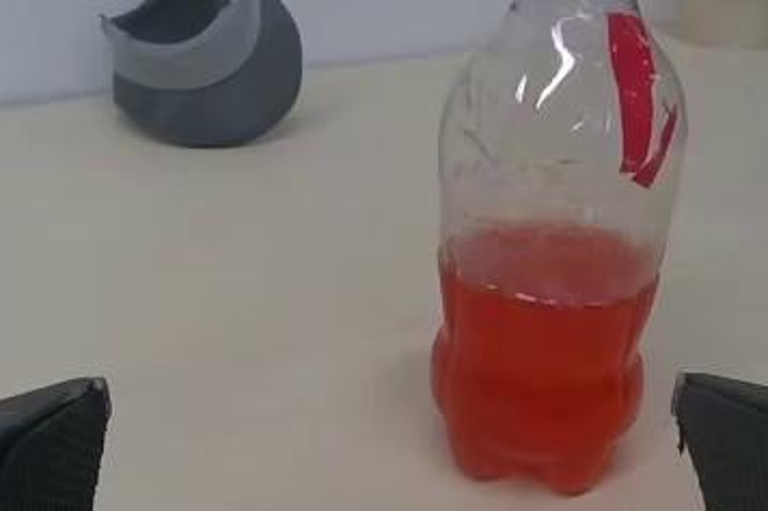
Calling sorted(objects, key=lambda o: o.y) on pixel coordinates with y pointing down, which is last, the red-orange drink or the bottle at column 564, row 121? the red-orange drink
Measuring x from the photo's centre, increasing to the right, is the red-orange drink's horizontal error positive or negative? positive
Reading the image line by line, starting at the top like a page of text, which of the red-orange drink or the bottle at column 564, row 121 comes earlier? the bottle
